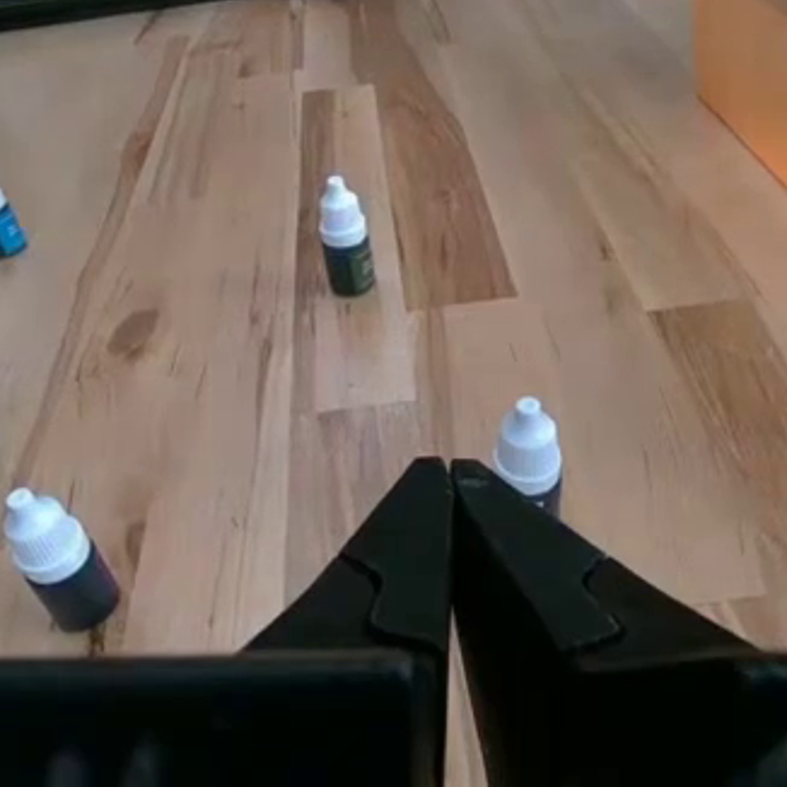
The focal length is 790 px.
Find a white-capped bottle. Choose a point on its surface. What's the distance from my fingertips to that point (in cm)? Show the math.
Where the fingertips would meet: pixel (447, 490), depth: about 10.9 cm
White-capped bottle: pixel (529, 435), depth: about 19.7 cm
Ahead = object depth - fingertip depth = 19.7 - 10.9 = 8.8 cm
Right of the fingertips: about 2.9 cm
Down from the fingertips: about 0.1 cm
Straight-line distance = sqrt(ahead^2 + right^2 + down^2) = sqrt(8.8^2 + 2.9^2 + 0.1^2) = 9.3 cm
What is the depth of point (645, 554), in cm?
21.4
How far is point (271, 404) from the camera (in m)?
0.276
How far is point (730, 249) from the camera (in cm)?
31.1
